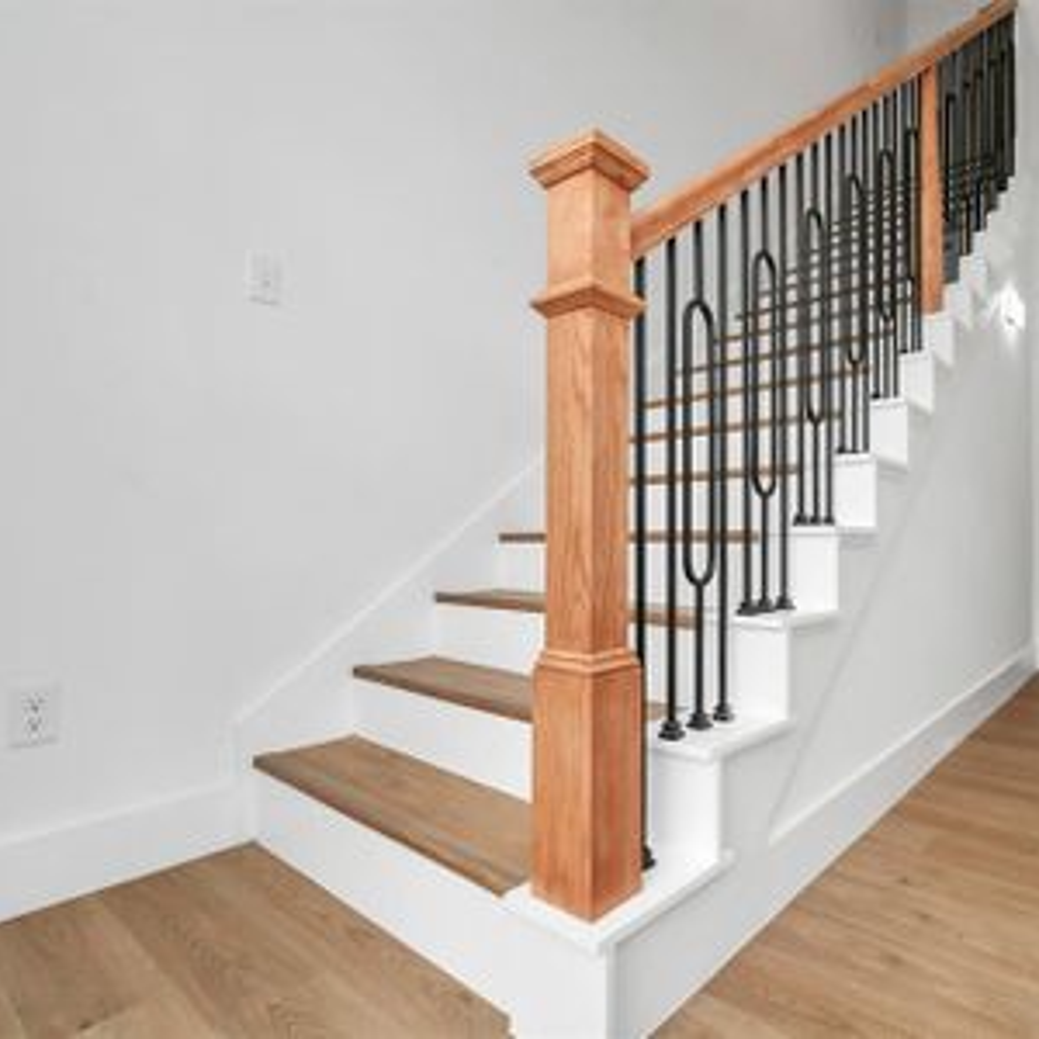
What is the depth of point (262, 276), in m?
1.811
